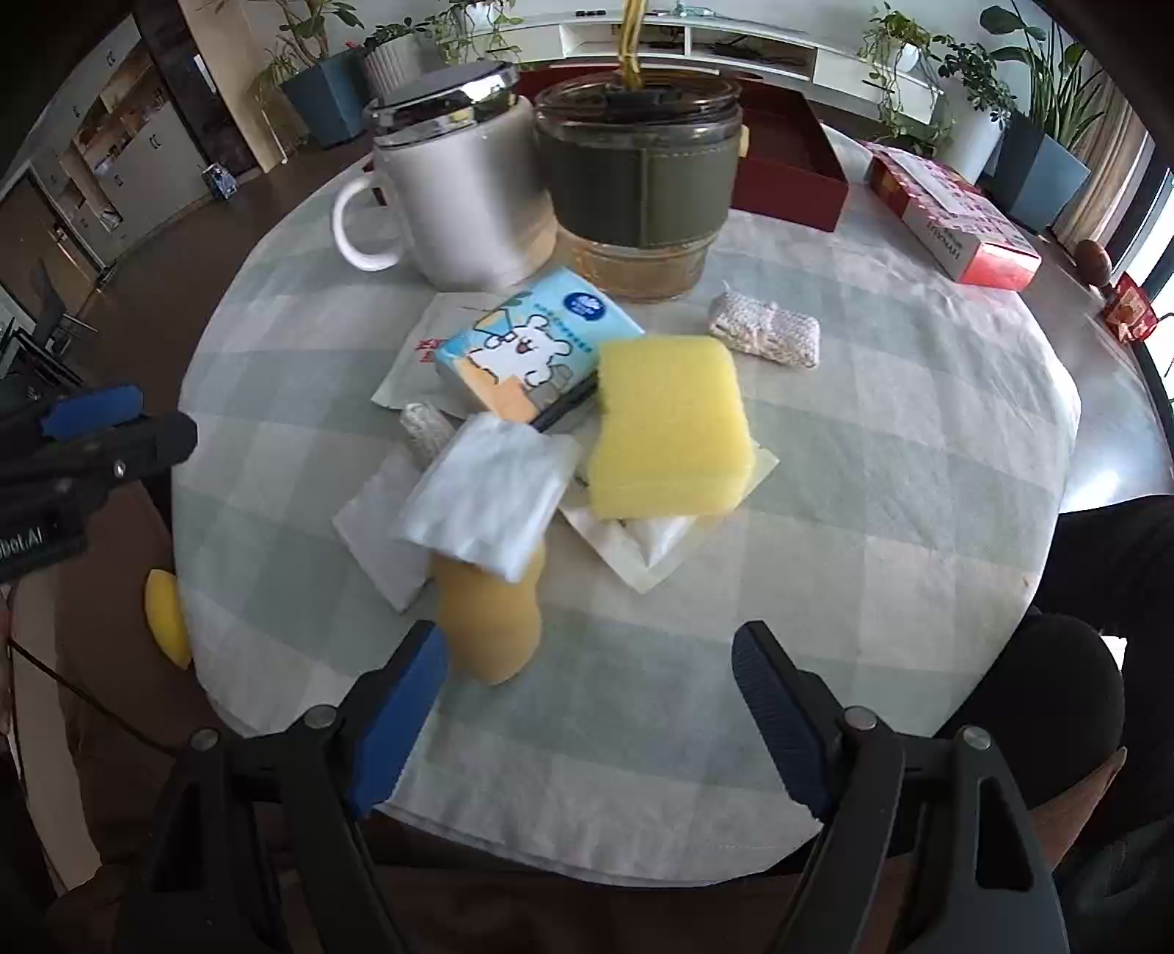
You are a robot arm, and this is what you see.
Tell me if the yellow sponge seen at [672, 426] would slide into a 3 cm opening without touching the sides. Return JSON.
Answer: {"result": false}
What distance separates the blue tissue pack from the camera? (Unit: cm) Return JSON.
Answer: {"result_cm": 17.0}
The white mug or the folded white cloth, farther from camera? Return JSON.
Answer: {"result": "white mug"}
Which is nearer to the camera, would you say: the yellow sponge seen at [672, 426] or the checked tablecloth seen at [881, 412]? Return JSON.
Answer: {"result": "yellow sponge"}
